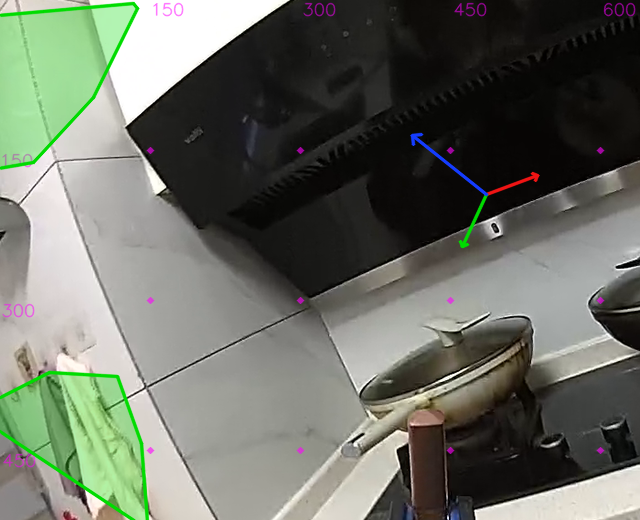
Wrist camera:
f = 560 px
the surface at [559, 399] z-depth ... 95.4 centimetres.
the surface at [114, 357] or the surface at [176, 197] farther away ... The surface at [176, 197].
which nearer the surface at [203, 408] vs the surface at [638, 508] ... The surface at [638, 508].
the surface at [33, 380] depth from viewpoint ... 97.9 centimetres.
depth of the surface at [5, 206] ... 89.9 centimetres.
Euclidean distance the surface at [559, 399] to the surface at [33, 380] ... 100.2 centimetres.
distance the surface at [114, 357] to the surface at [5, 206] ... 35.2 centimetres.
